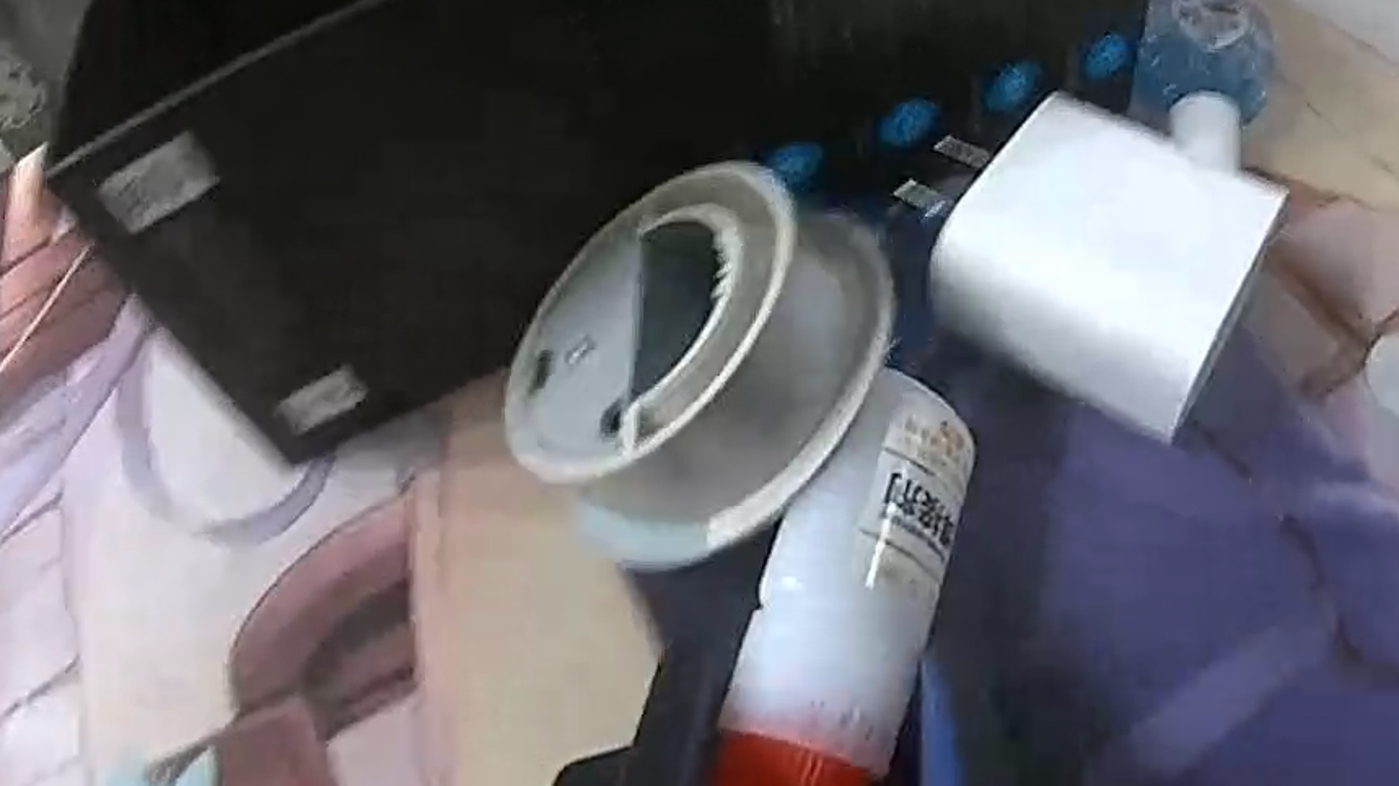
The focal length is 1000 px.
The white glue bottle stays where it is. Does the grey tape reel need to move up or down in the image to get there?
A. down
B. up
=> A
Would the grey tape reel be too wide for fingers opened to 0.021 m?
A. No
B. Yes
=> B
